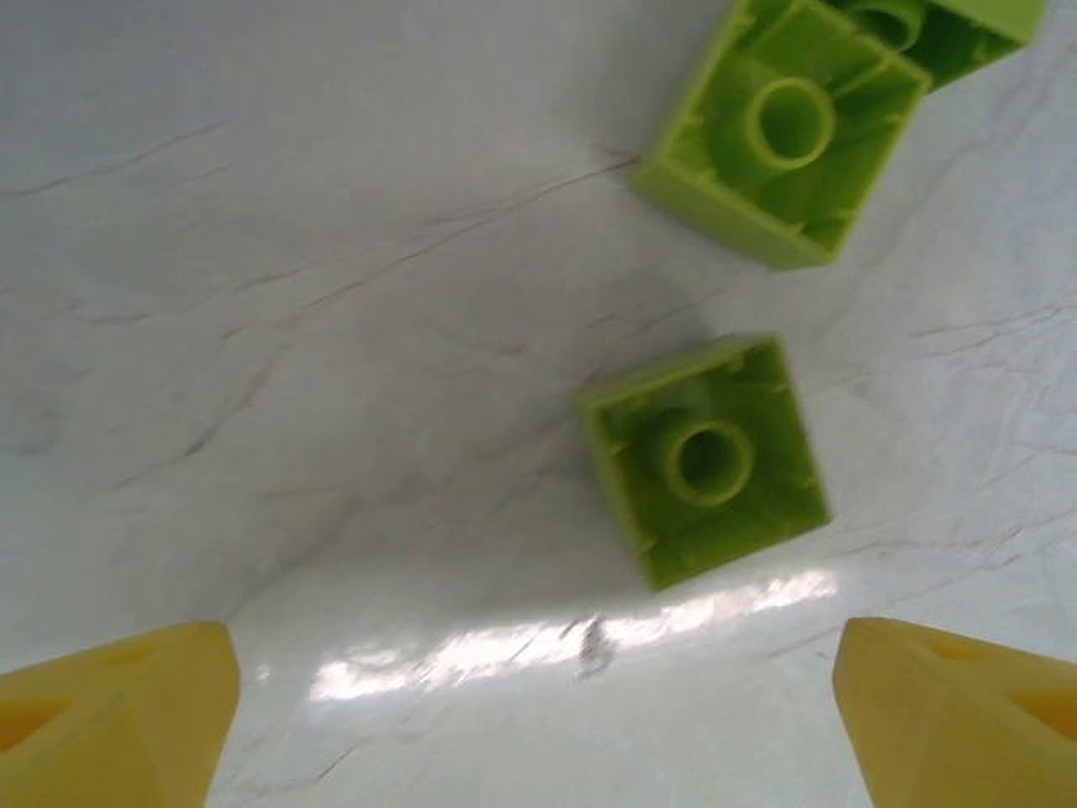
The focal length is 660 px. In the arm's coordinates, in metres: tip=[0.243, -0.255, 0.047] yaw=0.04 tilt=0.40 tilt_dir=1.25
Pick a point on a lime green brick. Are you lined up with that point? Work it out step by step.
Lime green brick: at (707, 458)
Going straight down, the gripper lands at: (509, 581)
Gap right in the image ≈ 0.032 m
Gap up in the image ≈ 0.025 m
Image right, in the arm's axes = (cos(yaw), sin(yaw)) = (cos(0.04), sin(0.04)) = (0.999, 0.040)
Image up, in the arm's axes = (-sin(yaw), cos(yaw)) = (-0.040, 0.999)
Move = gap right × image right + gap up × image up = 0.032 × (0.999, 0.040) + 0.025 × (-0.040, 0.999) = (0.031, 0.026) m
Target = tip + move = (0.243, -0.255) + (0.031, 0.026) = (0.274, -0.229) m
Length of the move = √(0.031² + 0.026²) = 0.040 m
Lined up (within 0.02 m)? 0.040 ≥ 0.02, so no
